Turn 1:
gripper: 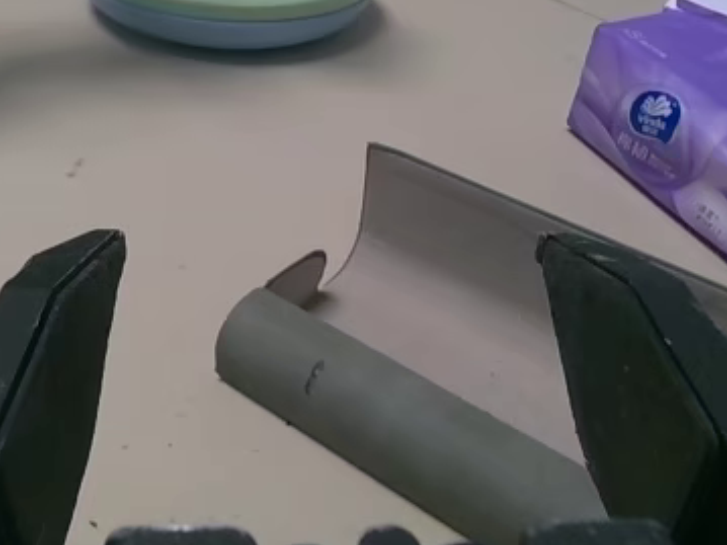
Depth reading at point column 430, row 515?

Estimated at 22.8 centimetres.

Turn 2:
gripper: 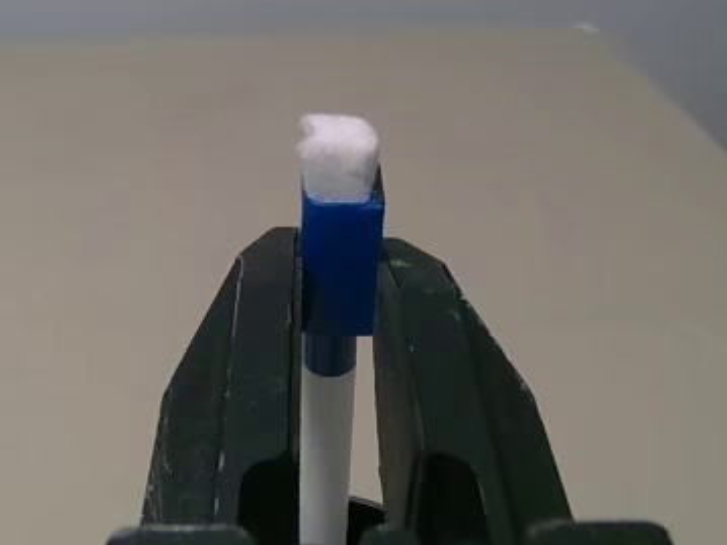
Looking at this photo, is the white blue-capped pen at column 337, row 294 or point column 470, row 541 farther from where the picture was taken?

The white blue-capped pen at column 337, row 294.

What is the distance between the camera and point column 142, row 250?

About 53.9 centimetres.

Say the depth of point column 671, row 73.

Close to 145.5 centimetres.

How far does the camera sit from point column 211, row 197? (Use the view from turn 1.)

It's about 32.7 centimetres away.

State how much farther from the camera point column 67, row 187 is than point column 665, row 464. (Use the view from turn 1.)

Something like 22.4 centimetres.

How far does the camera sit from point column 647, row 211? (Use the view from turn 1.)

The camera is 37.2 centimetres from point column 647, row 211.

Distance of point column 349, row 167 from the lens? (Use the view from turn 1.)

That's 36.4 centimetres.

